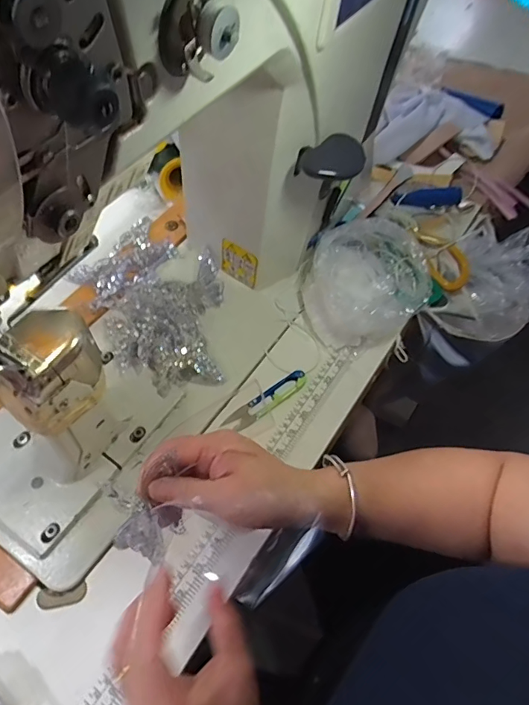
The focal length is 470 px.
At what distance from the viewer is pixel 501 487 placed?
0.370 m

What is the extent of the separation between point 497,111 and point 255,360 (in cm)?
59.2

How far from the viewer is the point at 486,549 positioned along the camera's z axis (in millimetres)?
377

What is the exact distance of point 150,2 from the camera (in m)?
0.193

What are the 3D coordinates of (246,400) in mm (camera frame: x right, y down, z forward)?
(-19, 52, 501)

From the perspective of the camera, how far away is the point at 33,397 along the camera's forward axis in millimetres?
318

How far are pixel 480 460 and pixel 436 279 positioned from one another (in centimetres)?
25.6

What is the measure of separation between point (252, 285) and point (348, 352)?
0.467ft

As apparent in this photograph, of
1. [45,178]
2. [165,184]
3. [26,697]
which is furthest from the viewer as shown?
[165,184]

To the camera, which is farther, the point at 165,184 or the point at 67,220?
the point at 165,184

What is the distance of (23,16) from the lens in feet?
0.452

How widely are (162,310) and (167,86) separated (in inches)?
10.81

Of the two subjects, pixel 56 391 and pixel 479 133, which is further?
pixel 479 133

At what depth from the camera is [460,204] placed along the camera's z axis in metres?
0.652

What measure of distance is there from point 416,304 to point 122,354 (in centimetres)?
33.8

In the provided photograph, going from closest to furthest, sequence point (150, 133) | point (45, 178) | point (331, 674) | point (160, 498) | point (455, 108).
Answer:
point (45, 178), point (150, 133), point (160, 498), point (331, 674), point (455, 108)

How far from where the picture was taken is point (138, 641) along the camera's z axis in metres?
0.287

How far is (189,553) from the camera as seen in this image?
0.418 m

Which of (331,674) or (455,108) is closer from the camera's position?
(331,674)

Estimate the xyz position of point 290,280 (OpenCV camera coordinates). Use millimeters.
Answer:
(32, -90, 584)

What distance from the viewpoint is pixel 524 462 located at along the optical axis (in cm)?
38.6

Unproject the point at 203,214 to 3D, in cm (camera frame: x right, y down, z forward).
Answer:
(-6.9, -15.5, 52.4)

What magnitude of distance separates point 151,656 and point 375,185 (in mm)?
628
